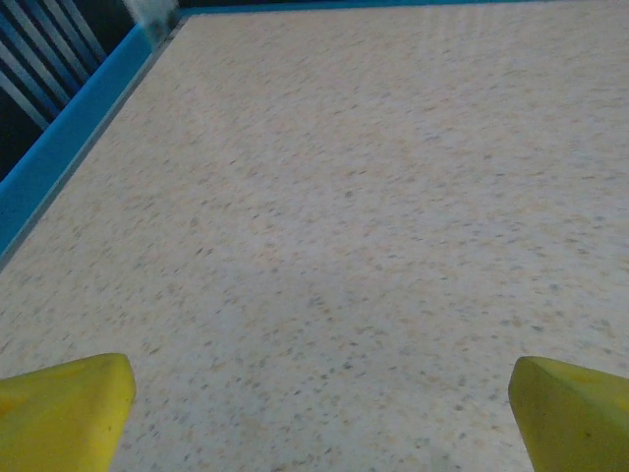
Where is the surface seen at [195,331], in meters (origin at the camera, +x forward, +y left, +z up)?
(0.210, 0.066, -0.053)

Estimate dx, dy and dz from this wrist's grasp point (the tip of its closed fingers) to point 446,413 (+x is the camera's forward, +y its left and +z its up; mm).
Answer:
(77, -58, -45)

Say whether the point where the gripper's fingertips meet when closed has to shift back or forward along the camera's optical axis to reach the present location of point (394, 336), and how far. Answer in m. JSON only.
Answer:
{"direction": "forward", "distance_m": 0.100}

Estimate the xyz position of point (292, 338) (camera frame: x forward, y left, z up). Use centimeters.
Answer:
(20.0, 1.2, -5.4)

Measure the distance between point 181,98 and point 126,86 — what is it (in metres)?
0.148

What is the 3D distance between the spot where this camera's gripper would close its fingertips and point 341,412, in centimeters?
9.7

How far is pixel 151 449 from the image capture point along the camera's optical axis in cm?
17.9

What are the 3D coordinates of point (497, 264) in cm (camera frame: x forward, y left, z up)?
(20.7, -10.0, -1.6)

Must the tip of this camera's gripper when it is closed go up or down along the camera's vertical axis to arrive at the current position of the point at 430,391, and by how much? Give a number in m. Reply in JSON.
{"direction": "down", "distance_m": 0.038}

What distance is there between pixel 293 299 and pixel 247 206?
0.256 feet

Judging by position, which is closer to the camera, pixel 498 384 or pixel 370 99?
pixel 498 384

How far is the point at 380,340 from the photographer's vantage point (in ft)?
0.633

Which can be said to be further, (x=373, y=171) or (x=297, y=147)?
(x=297, y=147)

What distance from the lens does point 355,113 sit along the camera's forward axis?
0.295 m

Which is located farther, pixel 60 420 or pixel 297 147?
pixel 297 147

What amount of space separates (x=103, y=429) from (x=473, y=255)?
0.189 metres

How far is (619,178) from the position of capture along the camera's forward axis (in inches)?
8.95

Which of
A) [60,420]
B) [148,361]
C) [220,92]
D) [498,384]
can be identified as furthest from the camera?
[220,92]

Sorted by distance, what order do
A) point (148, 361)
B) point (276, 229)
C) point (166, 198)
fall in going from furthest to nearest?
1. point (166, 198)
2. point (276, 229)
3. point (148, 361)

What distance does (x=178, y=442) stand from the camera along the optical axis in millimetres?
179

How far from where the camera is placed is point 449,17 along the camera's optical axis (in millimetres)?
356

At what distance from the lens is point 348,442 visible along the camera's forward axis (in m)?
0.169

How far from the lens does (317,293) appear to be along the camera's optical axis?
8.38 inches

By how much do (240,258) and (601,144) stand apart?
24.2 centimetres

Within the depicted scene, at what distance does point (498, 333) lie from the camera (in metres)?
0.186

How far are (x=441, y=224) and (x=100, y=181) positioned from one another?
25.1 centimetres

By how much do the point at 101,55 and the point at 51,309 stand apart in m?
0.316
